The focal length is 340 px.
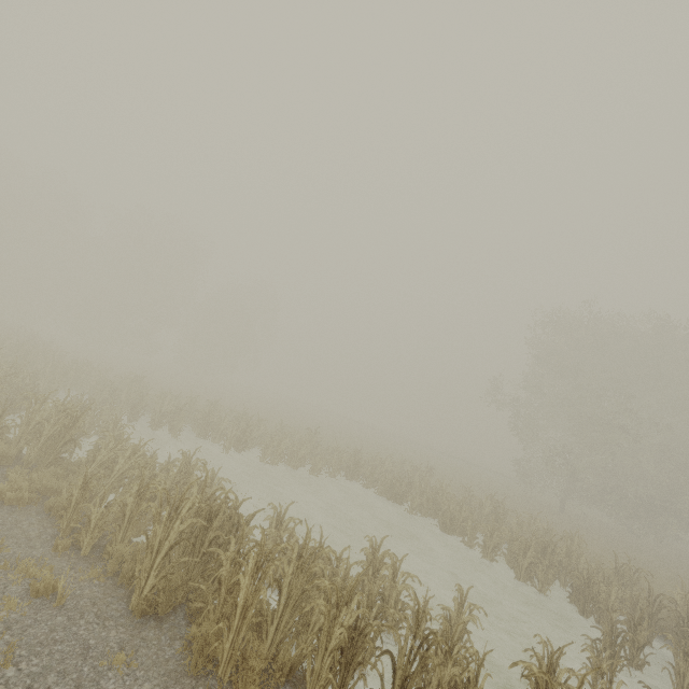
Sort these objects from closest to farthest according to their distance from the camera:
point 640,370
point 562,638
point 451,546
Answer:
point 562,638 → point 451,546 → point 640,370

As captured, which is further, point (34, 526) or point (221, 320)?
point (221, 320)

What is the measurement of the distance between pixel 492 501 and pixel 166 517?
1750 centimetres

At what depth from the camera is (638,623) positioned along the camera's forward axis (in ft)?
29.5

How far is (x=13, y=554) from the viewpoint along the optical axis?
568 cm

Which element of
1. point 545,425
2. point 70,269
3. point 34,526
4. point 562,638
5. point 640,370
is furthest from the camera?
point 70,269

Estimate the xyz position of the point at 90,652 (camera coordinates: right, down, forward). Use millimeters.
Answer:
(-3280, 3990, 4457)

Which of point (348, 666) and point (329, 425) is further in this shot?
point (329, 425)

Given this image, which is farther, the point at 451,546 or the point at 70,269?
the point at 70,269

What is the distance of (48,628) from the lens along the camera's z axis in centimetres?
461

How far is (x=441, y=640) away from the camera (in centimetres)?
458

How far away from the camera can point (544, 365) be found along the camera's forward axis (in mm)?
25969

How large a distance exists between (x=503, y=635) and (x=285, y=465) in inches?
455

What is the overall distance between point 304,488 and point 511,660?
10.3 meters

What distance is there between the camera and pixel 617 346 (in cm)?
2667

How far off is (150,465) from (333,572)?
16.6 ft

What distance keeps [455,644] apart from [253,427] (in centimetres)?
1397

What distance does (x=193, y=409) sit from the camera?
20.0 m

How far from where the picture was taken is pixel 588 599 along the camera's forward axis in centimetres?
1100

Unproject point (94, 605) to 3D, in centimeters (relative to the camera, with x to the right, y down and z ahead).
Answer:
(-378, 394, 520)

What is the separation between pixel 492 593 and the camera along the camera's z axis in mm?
11672
